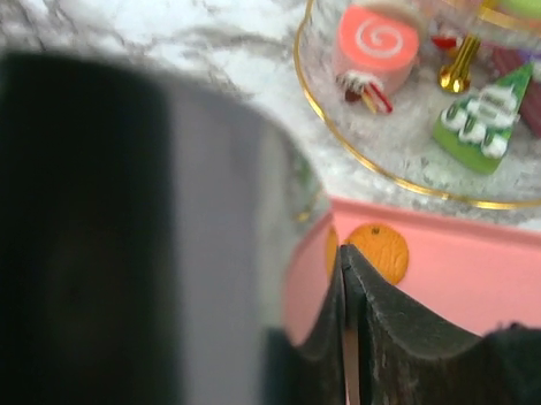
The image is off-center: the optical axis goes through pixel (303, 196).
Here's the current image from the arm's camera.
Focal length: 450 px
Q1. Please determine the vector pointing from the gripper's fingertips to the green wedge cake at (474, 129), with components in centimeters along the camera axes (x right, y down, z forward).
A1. (11.2, -6.1, 12.8)

